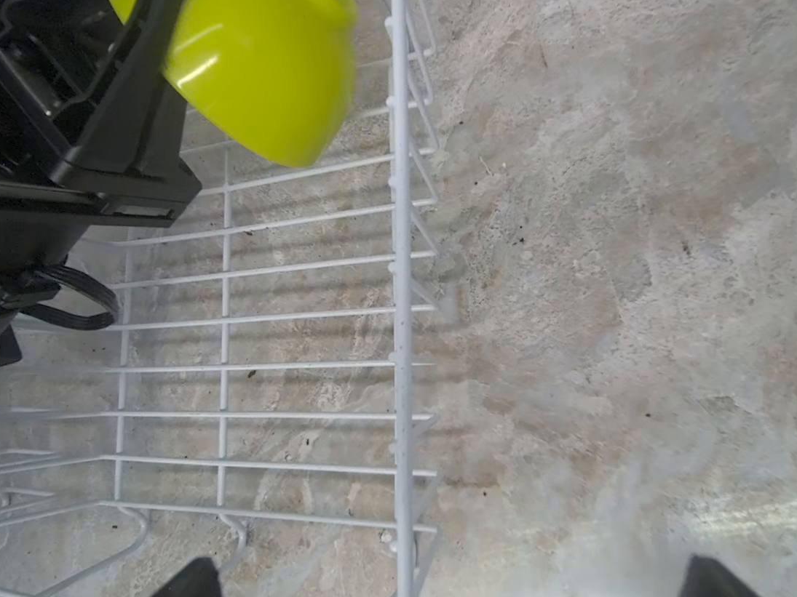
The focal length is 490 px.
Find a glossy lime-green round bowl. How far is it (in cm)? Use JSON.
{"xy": [259, 62], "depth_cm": 18.2}
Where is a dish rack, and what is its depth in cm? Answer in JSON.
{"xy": [143, 446], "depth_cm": 33.3}
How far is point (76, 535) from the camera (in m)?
0.346
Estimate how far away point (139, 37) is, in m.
0.166
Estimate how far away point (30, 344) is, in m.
0.381
